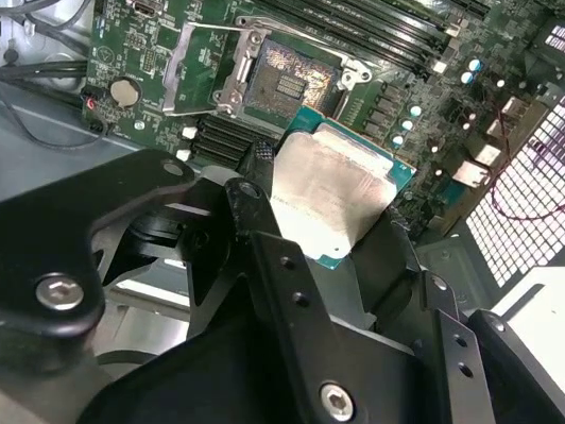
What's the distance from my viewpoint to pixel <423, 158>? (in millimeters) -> 339 mm
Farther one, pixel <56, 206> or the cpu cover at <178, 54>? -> the cpu cover at <178, 54>
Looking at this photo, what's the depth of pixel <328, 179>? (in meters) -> 0.141 m
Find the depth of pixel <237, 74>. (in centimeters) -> 30.2 cm
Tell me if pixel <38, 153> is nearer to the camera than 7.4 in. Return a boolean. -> false
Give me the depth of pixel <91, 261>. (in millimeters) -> 69 mm
